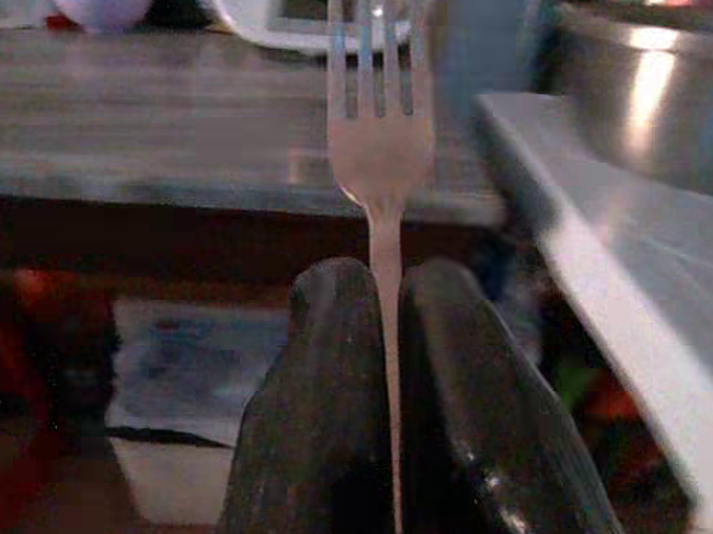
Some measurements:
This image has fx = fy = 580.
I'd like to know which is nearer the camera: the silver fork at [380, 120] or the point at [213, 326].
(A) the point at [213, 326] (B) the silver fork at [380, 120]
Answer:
B
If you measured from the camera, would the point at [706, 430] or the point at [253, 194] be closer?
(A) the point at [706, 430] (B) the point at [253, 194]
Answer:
A
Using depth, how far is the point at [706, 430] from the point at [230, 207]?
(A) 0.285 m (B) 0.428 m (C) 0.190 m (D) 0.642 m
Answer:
A
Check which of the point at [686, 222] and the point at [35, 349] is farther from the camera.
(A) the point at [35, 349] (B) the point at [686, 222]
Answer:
A
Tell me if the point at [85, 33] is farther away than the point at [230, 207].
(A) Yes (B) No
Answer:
A
